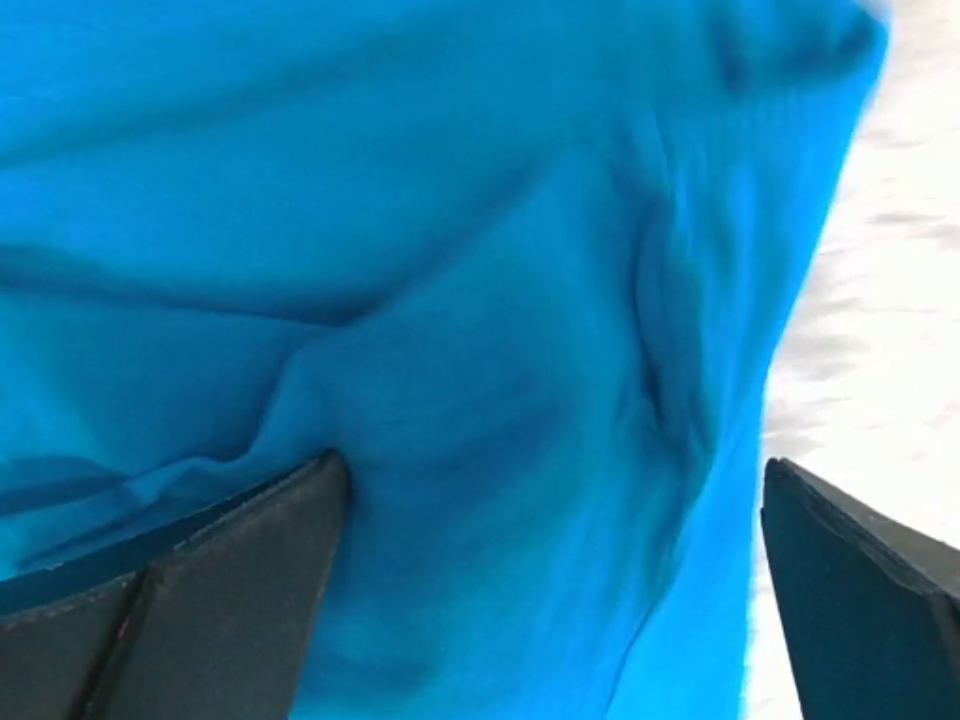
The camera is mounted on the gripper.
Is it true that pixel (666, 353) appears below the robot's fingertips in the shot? No.
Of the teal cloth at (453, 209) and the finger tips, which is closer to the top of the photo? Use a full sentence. The teal cloth at (453, 209) is closer to the top edge than the finger tips.
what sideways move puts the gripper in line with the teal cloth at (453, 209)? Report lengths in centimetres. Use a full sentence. Measured left/right from the fingertips, the teal cloth sits 2 cm to the left.
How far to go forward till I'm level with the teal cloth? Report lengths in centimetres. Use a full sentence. Along where the gripper points, the separation between its tips and the teal cloth is 4 cm.
